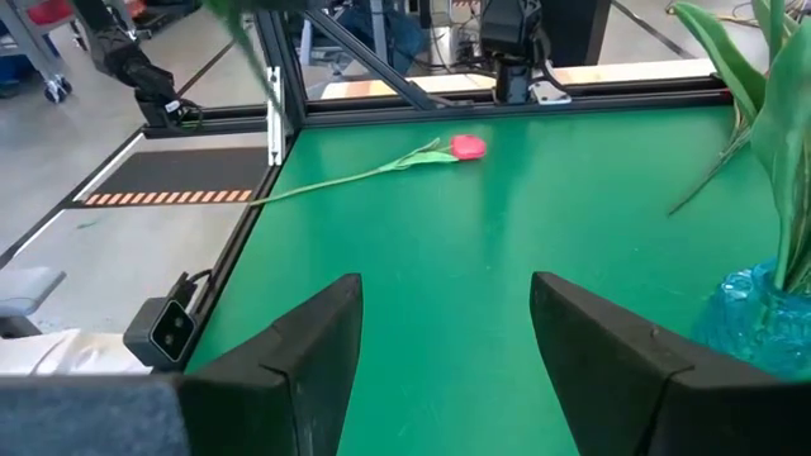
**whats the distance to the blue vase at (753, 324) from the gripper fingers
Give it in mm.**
approx 239 millimeters

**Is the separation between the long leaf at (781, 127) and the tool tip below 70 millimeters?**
no

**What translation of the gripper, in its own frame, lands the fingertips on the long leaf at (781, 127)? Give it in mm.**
right by 155 millimeters, then up by 33 millimeters, then forward by 87 millimeters

